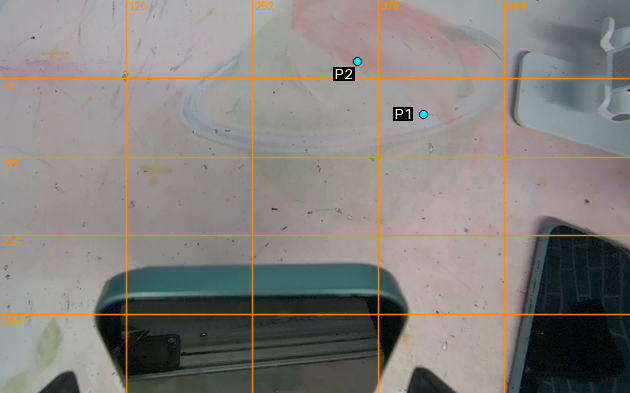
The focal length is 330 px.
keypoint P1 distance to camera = 11.7 in
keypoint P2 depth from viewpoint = 11.8 in
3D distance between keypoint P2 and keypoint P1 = 2.7 in
